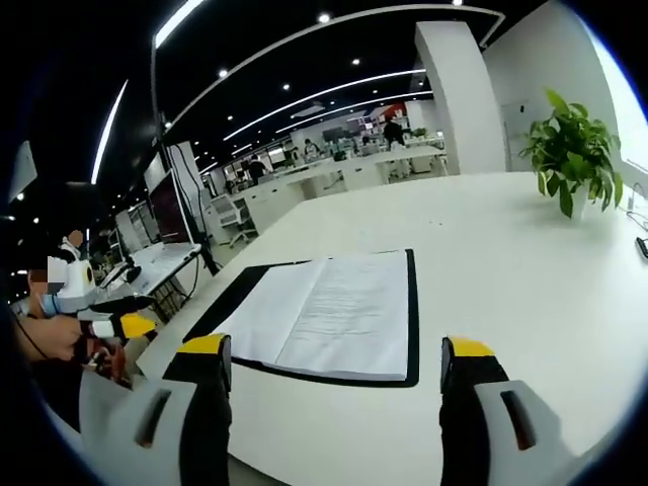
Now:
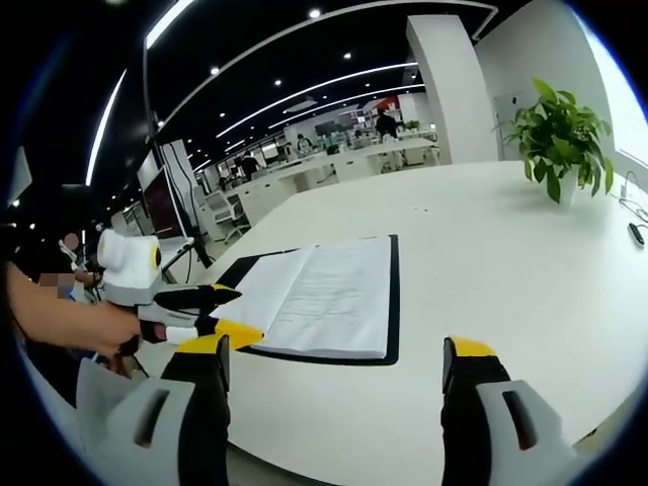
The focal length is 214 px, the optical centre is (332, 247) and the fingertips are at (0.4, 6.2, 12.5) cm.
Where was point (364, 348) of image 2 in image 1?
[387, 371]
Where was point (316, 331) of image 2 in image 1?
[334, 351]
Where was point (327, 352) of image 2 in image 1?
[347, 374]
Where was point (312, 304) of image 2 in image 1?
[328, 322]
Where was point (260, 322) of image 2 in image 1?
[273, 339]
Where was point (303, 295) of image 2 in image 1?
[318, 312]
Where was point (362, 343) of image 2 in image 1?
[385, 366]
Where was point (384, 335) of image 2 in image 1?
[404, 357]
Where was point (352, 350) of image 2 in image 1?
[374, 373]
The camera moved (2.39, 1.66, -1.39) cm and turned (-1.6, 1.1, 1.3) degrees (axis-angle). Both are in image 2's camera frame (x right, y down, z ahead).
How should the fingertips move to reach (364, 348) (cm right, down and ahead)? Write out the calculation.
In image 1: (387, 371)
Lens distortion: too large to triangulate
Depth by eye ≈ 24.2 cm
Right of the camera ≈ 4.0 cm
Down from the camera ≈ 12.4 cm
Offset = (right, down, depth) - fingertips = (4.0, 12.4, 24.2) - (0.4, 6.2, 12.5) = (3.6, 6.2, 11.7) cm
Between the fingers? no
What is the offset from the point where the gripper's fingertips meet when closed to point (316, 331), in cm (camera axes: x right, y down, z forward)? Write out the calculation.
In image 1: (334, 351)
Lens distortion: too large to triangulate
Depth by eye ≈ 28.9 cm
Right of the camera ≈ -2.3 cm
Down from the camera ≈ 11.9 cm
Offset = (right, down, depth) - fingertips = (-2.3, 11.9, 28.9) - (0.4, 6.2, 12.5) = (-2.7, 5.7, 16.4) cm
Between the fingers? no
